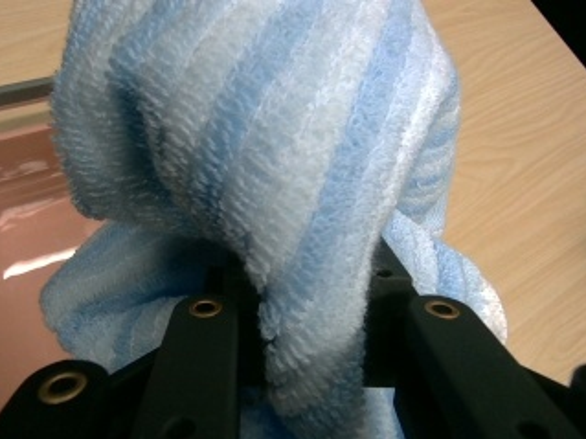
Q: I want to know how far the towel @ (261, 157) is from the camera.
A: 73 mm
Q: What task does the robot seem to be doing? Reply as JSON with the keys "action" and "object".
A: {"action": "gripping", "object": "striped cloth"}
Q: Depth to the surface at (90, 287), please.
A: 97 mm
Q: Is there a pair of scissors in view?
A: No, there are no scissors.
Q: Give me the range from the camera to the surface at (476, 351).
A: 63 mm
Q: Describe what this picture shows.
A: A black gripper holds a bunched-up blue and white striped towel above a light wood-grain surface, with a shiny pinkish object at the left.
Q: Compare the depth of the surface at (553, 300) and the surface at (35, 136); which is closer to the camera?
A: the surface at (35, 136)
